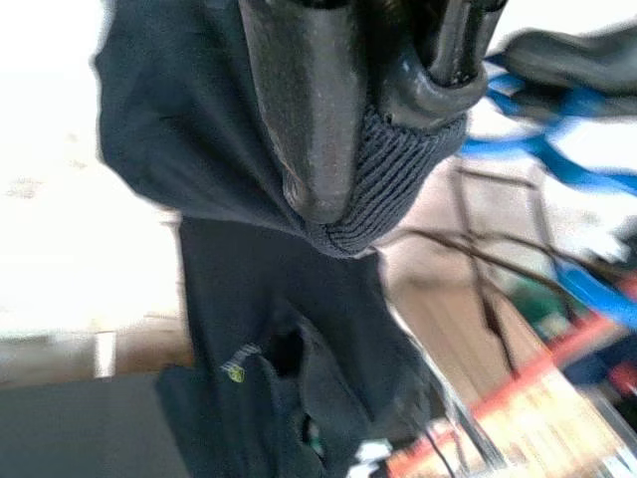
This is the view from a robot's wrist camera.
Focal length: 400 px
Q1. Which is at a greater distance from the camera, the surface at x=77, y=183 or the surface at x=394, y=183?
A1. the surface at x=77, y=183

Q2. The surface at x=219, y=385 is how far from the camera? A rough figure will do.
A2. 23 inches

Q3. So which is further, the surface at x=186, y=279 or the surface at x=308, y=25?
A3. the surface at x=186, y=279

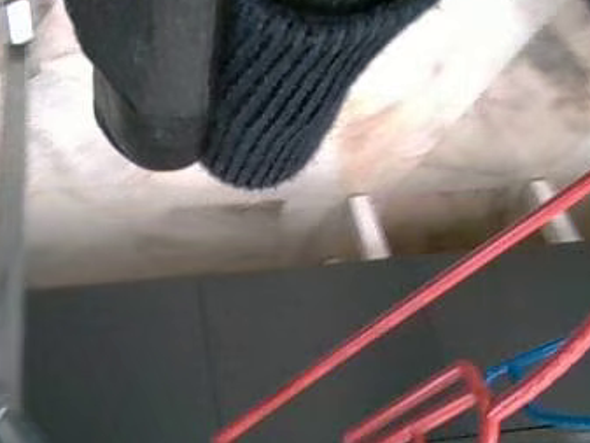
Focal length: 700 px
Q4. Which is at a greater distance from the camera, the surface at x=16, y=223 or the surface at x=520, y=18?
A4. the surface at x=520, y=18

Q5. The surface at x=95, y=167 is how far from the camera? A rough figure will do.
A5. 46 inches

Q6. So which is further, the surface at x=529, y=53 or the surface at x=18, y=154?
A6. the surface at x=529, y=53

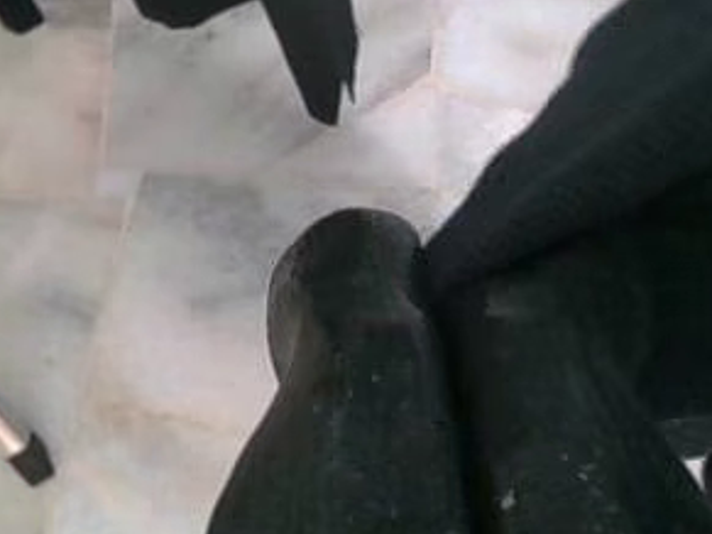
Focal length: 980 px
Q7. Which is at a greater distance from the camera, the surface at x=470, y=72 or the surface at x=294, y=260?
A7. the surface at x=470, y=72

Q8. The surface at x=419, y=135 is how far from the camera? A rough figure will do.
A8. 32 inches

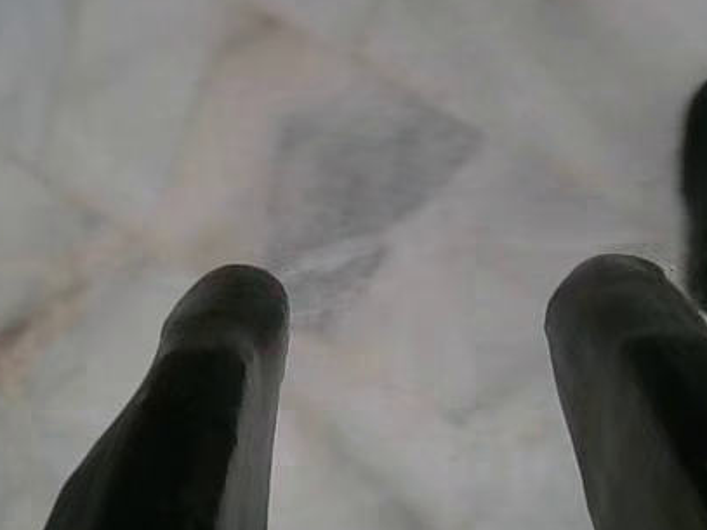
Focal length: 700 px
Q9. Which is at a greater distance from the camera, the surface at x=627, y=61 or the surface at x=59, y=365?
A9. the surface at x=59, y=365

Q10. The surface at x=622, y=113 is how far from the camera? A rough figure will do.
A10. 22 inches

